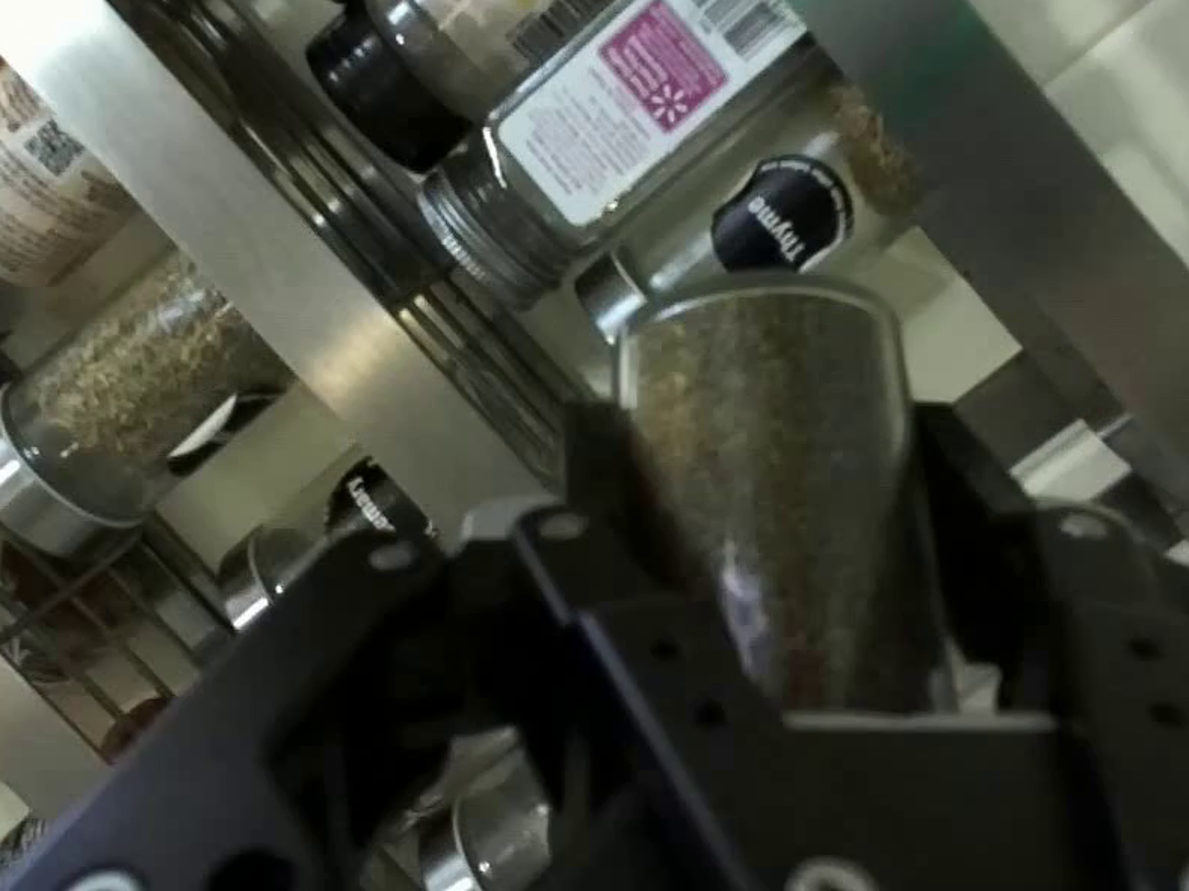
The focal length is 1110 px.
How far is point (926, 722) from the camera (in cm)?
9.6
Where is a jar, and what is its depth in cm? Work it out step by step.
Pixel: (135, 402)
Opposite edges: (0, 519), (236, 311)
Size in the image = sqrt((236 - 0)**2 + (519 - 311)**2) = 315 px
Actual size ~ 7.0 cm
Depth = focal length * actual size / size in the image = 1110 * 7.0 / 315 = 24.7 cm
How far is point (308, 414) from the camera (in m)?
0.328
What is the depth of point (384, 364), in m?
0.233
